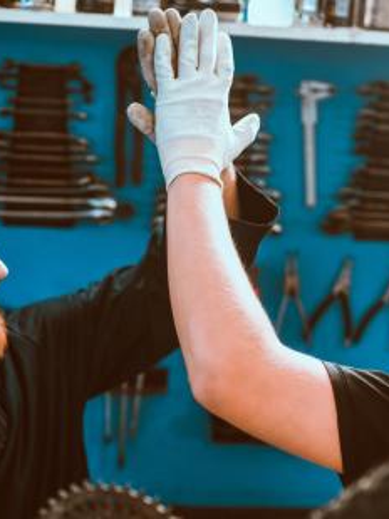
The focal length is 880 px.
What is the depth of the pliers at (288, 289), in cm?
214.8
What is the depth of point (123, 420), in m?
2.160
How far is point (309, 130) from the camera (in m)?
2.148
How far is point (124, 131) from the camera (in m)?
2.119
